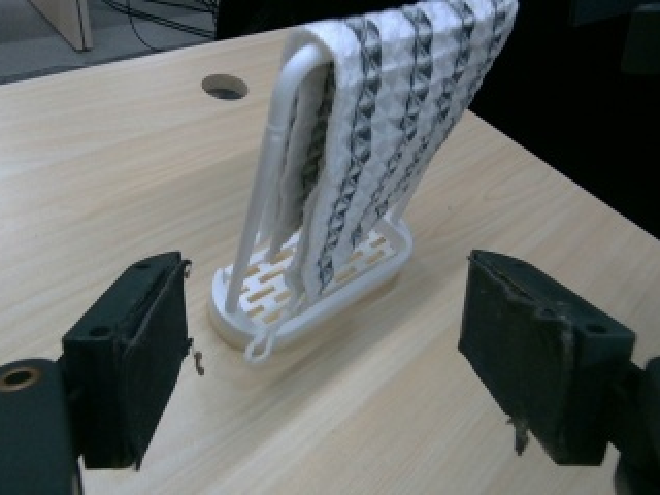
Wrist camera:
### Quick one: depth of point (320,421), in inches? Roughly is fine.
10 in

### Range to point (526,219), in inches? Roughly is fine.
18 in

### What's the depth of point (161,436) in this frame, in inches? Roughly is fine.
9 in

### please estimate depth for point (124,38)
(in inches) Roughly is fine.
62 in

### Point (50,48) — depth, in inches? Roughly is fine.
57 in

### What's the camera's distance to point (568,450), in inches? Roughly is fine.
3 in

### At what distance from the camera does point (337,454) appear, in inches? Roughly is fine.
10 in

